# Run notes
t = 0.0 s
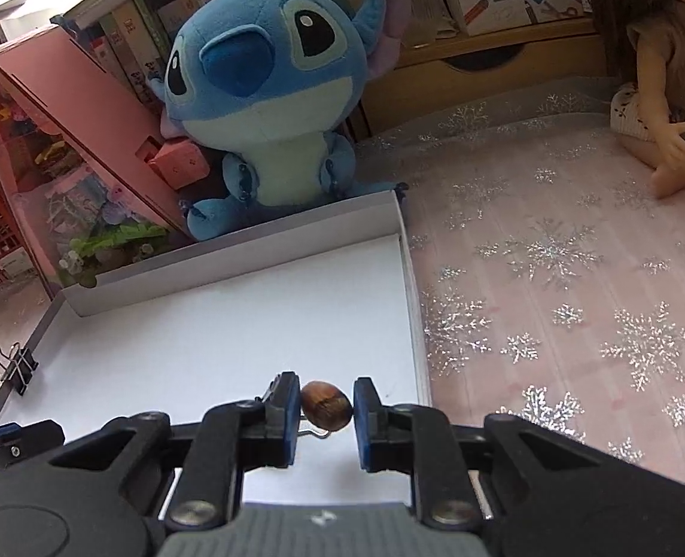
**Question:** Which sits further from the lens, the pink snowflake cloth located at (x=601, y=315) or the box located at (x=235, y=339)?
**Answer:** The box

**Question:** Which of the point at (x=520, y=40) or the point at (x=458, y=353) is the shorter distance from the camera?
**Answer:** The point at (x=458, y=353)

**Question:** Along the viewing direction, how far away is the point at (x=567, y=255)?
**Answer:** ~229 millimetres

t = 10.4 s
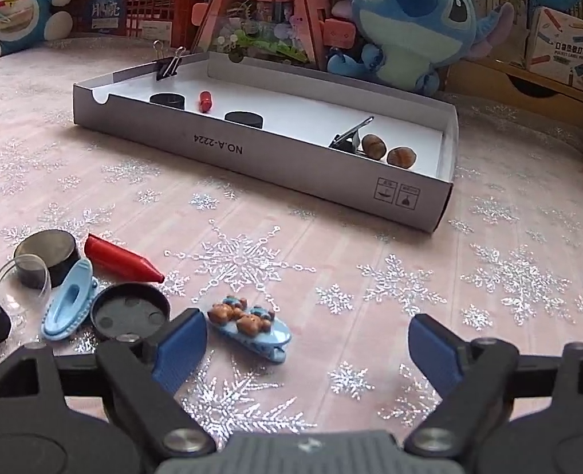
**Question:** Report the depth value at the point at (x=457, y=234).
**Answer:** ~259 millimetres

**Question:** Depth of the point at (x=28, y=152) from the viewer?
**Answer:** ~272 millimetres

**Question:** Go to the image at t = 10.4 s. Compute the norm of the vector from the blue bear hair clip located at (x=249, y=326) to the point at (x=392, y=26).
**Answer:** ~386 millimetres

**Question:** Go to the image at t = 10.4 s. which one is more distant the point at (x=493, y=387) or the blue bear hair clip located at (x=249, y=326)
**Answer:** The blue bear hair clip located at (x=249, y=326)

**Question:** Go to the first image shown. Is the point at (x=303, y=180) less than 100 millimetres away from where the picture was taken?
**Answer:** No

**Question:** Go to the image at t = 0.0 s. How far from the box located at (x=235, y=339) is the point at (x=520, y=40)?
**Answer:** ~324 millimetres

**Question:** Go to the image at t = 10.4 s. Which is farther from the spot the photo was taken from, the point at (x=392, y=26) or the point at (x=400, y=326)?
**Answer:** The point at (x=392, y=26)

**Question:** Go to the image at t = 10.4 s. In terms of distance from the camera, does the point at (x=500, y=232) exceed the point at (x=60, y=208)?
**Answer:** Yes

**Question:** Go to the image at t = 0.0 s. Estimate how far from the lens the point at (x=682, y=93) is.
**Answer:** ~237 millimetres

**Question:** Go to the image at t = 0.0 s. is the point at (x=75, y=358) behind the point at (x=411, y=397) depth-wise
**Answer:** Yes

